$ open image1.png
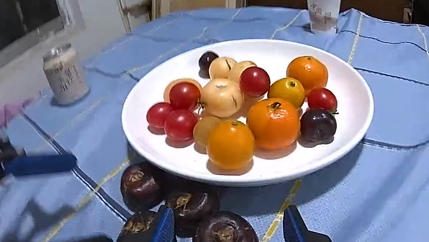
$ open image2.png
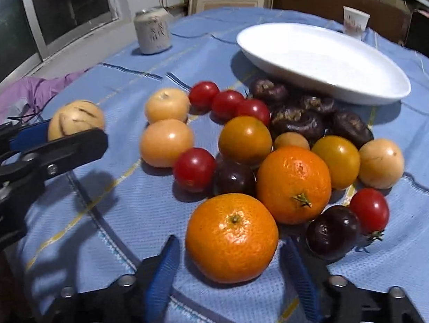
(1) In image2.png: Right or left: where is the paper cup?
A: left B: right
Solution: B
